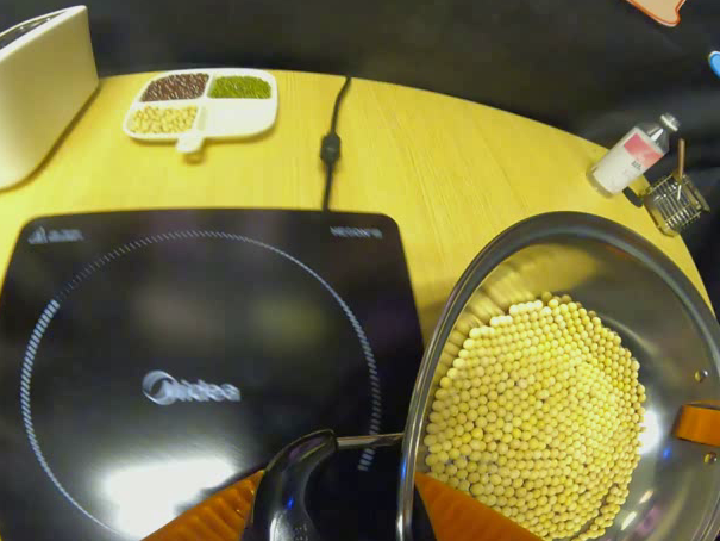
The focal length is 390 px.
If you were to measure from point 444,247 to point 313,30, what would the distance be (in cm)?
36.6

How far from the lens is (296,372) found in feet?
0.609

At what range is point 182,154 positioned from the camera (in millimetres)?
317

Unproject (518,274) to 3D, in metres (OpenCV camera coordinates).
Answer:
(0.085, 0.001, 0.194)

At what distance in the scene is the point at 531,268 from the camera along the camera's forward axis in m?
0.195

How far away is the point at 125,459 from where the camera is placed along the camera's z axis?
133mm

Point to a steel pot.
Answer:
[690,350]

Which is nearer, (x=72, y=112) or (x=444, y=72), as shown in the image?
(x=72, y=112)

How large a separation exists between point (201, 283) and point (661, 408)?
1.060 ft

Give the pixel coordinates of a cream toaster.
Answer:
(5, 97)

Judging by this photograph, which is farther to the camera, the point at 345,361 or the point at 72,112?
the point at 72,112

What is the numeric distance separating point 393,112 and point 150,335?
41.3cm

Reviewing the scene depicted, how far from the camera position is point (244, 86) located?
1.259 feet

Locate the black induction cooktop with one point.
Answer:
[195,335]

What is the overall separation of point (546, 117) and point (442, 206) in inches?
16.63

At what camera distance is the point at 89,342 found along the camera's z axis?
16.2 centimetres

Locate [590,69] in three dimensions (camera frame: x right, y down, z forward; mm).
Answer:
(378, -389, 456)

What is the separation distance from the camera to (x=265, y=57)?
1.424 feet

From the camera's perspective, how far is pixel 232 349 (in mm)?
183

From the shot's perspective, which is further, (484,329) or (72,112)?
(72,112)
